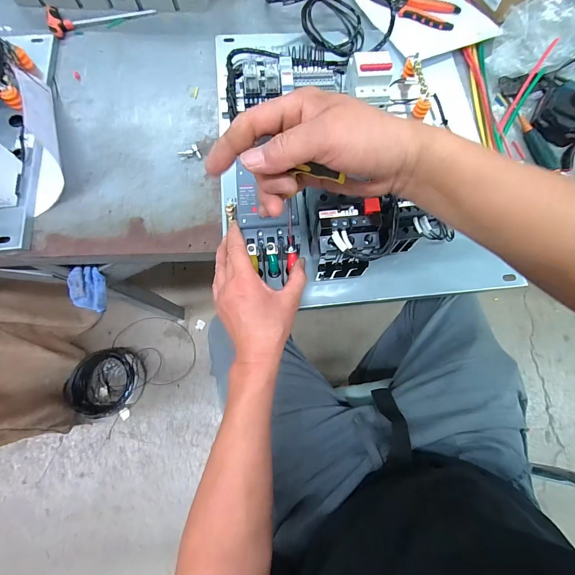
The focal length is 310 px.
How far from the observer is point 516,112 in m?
0.501

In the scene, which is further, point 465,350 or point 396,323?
point 396,323

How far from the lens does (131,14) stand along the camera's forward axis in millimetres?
577

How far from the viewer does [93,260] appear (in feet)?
1.505

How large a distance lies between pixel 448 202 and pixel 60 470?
1.196 metres

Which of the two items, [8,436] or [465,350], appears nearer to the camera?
[465,350]

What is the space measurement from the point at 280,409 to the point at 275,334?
195 mm

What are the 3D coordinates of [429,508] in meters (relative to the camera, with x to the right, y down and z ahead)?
(0.141, 0.218, 0.305)

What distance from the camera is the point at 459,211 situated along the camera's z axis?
0.237m

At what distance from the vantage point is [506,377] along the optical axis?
50.6 cm

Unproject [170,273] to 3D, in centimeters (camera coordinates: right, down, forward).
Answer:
(-39.8, -4.9, 107.6)

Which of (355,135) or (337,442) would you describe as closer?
(355,135)

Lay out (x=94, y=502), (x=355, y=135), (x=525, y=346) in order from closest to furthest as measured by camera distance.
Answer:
(x=355, y=135) < (x=94, y=502) < (x=525, y=346)

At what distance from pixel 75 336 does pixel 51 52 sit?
2.573ft

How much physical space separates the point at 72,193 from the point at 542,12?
0.820 metres

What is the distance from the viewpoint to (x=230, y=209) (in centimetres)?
43.4

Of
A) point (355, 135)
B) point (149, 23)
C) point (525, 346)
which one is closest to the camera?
point (355, 135)

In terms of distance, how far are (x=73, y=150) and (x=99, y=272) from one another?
0.196 meters

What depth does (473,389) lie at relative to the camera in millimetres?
498

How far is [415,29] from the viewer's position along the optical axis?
1.802 ft

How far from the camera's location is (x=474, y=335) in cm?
55.0

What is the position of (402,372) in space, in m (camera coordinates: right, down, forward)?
(0.213, 0.155, 0.562)

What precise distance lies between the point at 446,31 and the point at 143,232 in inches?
25.47
